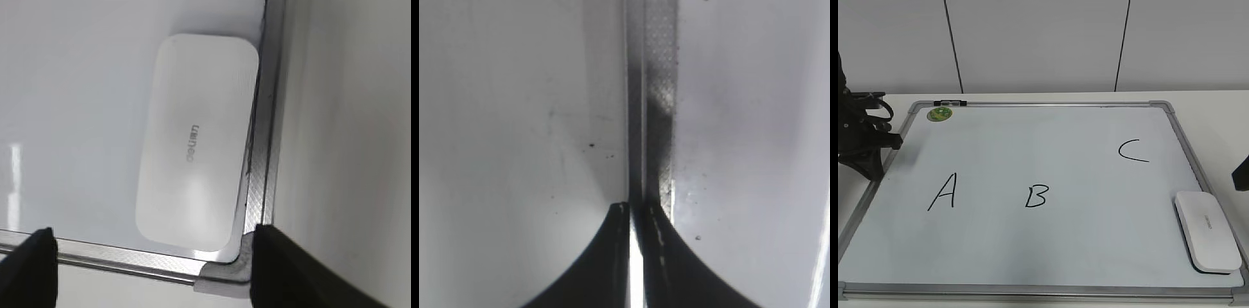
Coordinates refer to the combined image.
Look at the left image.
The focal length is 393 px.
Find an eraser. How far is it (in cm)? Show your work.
Position in the image: (196, 148)
Edges: (184, 247), (207, 35)
Apparent span = sqrt((207 - 184)^2 + (247 - 35)^2) = 213 px
Physical span: about 13.6 cm
Depth = focal length * physical span / apparent span = 393 * 13.6 / 213 = 25.1 cm
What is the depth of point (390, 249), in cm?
25.4
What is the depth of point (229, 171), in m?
0.241
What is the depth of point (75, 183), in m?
0.300
